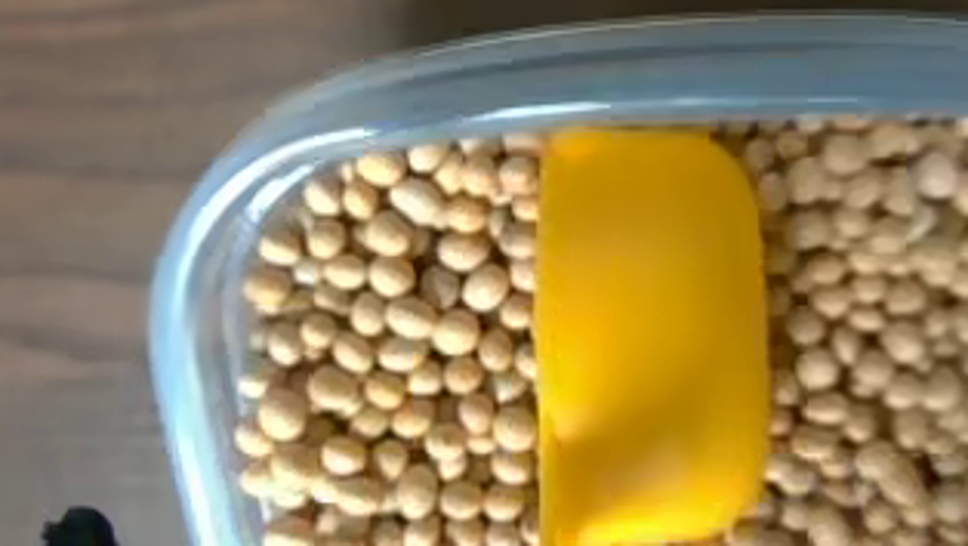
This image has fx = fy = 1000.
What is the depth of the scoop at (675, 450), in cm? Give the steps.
Actual span ≈ 3.3 cm
Endpoints: (538, 449), (766, 452)
Span in the image = √((766 - 538)² + (452 - 449)²) = 228 px
Distance from the camera = focal length × actual span / span in the image = 1000 × 3.3 / 228 = 14.5 cm
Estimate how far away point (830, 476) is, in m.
0.17
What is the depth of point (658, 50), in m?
0.13
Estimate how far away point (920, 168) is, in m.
0.15
